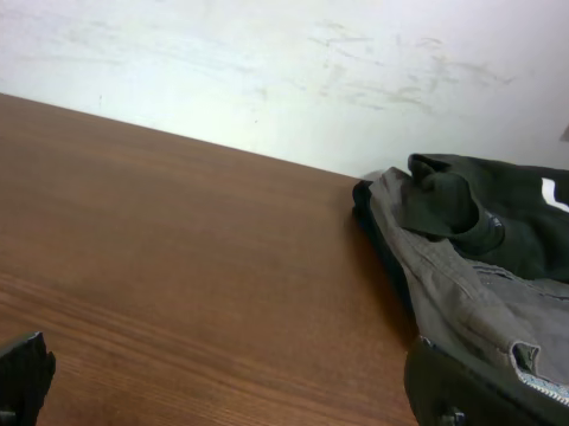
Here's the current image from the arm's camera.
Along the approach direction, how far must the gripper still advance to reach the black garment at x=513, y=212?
Around 10.6 inches.
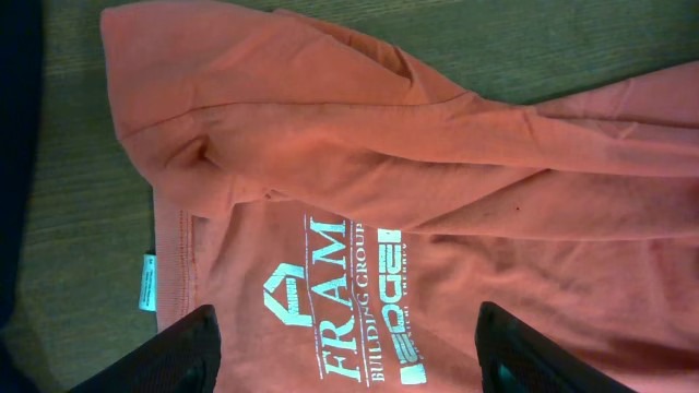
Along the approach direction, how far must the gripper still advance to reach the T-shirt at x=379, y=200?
Around 4.7 inches.
